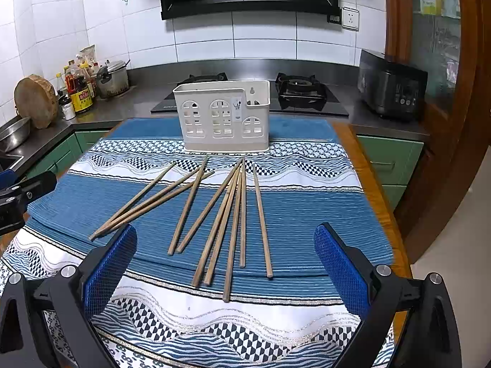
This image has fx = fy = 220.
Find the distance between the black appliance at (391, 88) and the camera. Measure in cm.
57.6 cm
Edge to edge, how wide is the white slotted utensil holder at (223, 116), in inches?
7.4 in
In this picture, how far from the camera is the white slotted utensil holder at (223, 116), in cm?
43.4 cm
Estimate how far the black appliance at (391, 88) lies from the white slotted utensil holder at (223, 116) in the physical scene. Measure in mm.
639 mm
